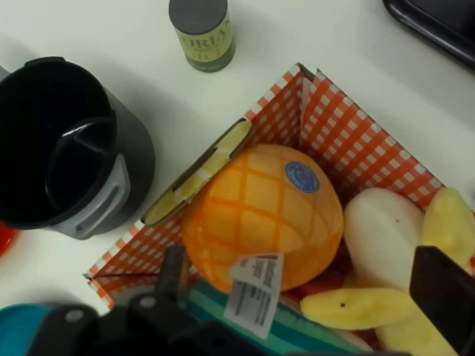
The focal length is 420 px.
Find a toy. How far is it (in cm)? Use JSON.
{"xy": [266, 207], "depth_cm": 19.6}
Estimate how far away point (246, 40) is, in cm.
35.1
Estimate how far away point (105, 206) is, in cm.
25.7
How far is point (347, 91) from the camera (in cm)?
33.4
